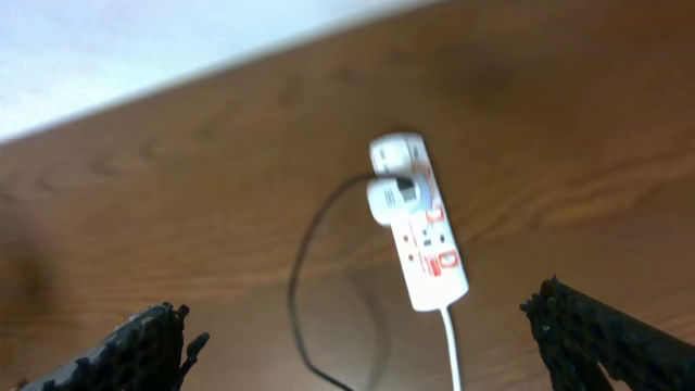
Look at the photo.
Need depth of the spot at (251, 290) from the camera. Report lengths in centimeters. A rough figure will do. 47 cm
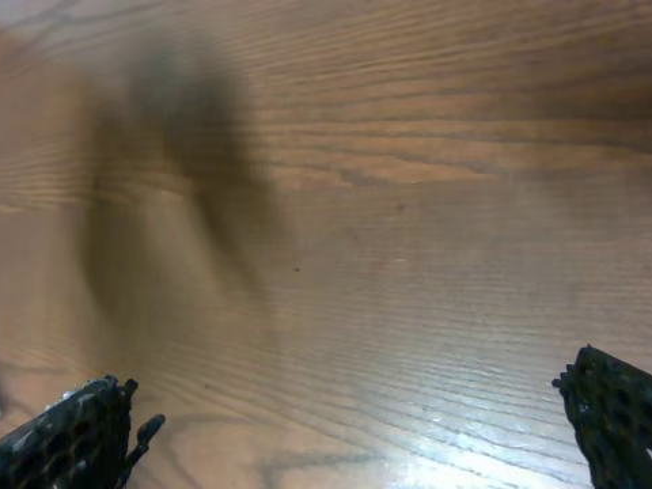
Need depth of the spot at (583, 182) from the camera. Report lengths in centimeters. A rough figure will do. 24 cm
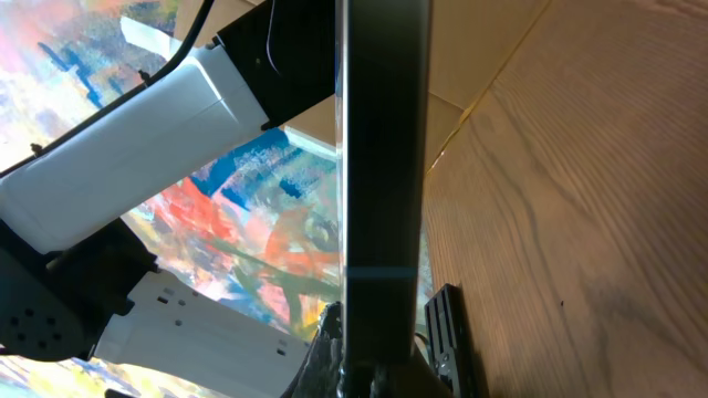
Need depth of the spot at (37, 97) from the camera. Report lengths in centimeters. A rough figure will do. 81 cm
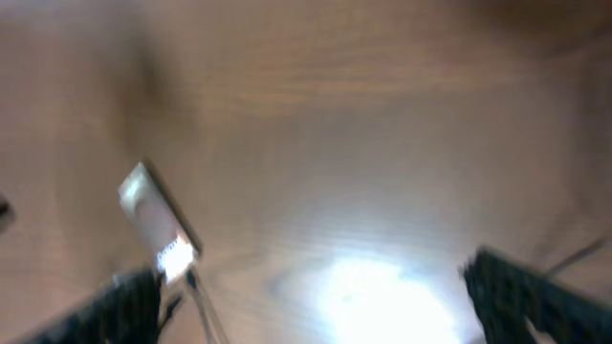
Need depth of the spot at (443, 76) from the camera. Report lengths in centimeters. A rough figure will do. 32 cm
